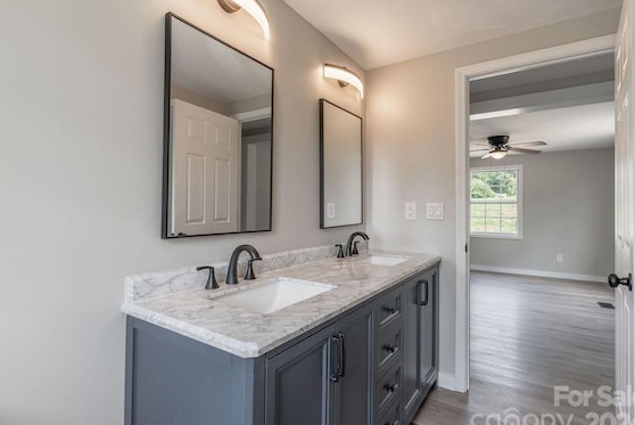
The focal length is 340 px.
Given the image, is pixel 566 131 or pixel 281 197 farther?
pixel 566 131

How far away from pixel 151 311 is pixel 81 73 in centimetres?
77

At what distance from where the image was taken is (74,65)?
1.02 metres

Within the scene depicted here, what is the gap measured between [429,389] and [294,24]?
7.83ft

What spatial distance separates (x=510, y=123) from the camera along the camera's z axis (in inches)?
169

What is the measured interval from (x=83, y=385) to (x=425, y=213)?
7.01ft

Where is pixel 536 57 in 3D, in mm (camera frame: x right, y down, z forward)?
(1333, -945, 2123)

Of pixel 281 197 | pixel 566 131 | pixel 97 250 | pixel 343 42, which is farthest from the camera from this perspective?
pixel 566 131

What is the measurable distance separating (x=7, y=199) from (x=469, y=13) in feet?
7.52

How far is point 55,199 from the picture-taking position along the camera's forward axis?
985 millimetres

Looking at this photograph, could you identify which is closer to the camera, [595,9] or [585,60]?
[595,9]

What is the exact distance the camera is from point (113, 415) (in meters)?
1.14

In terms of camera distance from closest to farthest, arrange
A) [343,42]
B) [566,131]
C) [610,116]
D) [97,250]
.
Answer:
[97,250] → [343,42] → [610,116] → [566,131]

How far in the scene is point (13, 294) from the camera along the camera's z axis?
912mm

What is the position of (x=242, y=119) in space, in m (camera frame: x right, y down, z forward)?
(-0.35, -0.43, 1.58)

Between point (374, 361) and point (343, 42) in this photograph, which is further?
point (343, 42)

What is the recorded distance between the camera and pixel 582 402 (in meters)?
2.23

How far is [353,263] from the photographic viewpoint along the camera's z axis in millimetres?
2054

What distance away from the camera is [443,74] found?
240 cm

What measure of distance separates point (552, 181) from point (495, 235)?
52.4 inches

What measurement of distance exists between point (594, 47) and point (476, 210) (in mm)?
5329

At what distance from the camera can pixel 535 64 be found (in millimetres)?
2151

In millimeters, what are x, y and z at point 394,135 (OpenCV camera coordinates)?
(576, -585, 2601)
